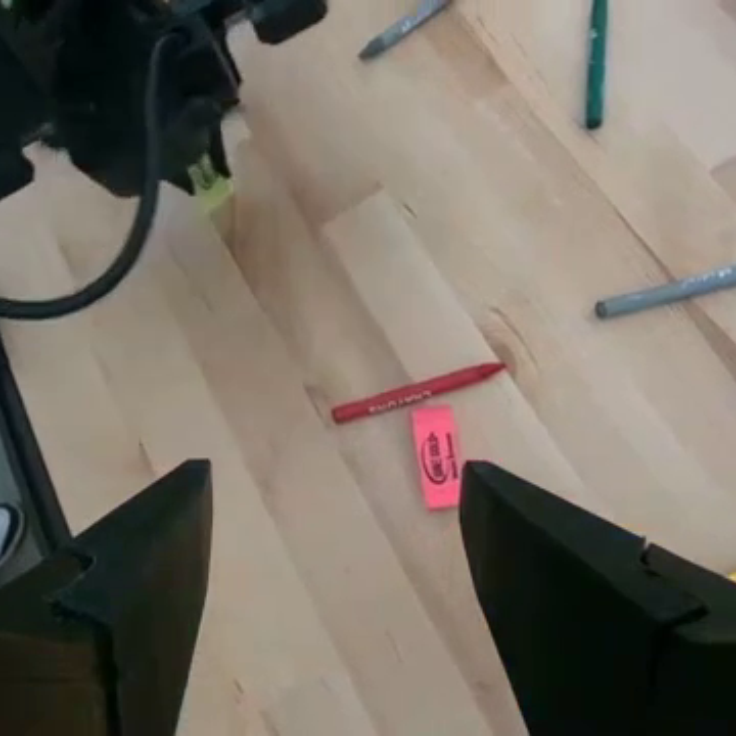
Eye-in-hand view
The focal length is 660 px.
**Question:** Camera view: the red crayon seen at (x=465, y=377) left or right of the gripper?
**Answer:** right

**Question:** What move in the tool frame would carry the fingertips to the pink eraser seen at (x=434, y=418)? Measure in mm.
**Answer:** right by 64 mm; down by 79 mm; forward by 201 mm

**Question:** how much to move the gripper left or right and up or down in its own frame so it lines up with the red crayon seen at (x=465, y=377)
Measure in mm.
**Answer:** right by 80 mm; down by 61 mm

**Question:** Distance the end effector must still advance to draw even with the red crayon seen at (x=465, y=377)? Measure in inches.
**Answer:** roughly 8.3 in

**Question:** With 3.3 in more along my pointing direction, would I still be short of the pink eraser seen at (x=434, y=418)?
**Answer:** yes

